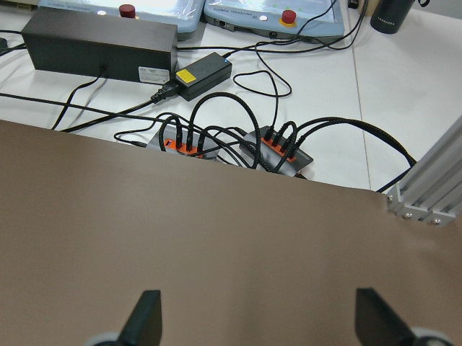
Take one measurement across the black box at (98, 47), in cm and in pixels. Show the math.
Real size ≈ 9.4 cm
Endpoints: (95, 75), (103, 15)
Size in the image = sqrt((103 - 95)^2 + (75 - 15)^2) = 61 px
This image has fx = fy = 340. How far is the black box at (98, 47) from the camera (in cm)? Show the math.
Distance = focal length * real size / size in the image = 340 * 9.4 / 61 = 52.4 cm
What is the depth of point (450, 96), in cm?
65.9
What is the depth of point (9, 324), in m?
0.264
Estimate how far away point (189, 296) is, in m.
0.299
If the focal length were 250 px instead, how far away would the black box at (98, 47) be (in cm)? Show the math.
Distance = focal length * real size / size in the image = 250 * 9.4 / 61 = 38.5 cm
